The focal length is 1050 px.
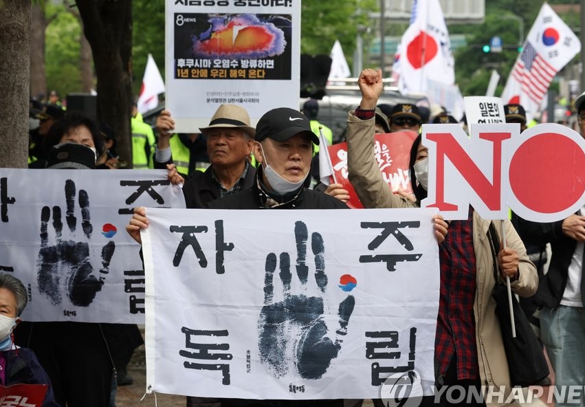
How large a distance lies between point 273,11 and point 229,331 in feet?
10.3

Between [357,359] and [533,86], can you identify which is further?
[533,86]

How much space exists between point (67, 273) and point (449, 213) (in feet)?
7.02

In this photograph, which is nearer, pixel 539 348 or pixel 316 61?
pixel 539 348

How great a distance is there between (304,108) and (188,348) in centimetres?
766

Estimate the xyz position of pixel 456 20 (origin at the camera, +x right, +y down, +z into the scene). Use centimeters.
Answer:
(1086, -1206, 6962)

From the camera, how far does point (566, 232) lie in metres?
5.53

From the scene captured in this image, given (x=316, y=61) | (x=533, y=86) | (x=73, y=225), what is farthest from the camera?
(x=533, y=86)

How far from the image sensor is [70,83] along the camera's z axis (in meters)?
57.7

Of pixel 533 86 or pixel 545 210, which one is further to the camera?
pixel 533 86

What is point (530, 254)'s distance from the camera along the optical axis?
7.01 m

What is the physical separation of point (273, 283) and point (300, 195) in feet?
1.31

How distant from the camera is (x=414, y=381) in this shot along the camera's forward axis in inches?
181

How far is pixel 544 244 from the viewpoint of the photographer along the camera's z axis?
5.87 m

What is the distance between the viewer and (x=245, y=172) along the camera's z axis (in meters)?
6.06

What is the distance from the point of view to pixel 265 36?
7084 millimetres

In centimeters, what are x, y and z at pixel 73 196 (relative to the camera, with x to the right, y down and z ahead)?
(-118, -4, 571)

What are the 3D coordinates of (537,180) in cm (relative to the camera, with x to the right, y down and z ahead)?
(112, -11, 483)

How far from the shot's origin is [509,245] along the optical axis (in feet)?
16.1

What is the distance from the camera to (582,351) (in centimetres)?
567

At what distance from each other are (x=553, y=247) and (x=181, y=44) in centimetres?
287

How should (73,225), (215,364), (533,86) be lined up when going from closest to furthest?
(215,364)
(73,225)
(533,86)

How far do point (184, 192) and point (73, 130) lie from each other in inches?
34.2
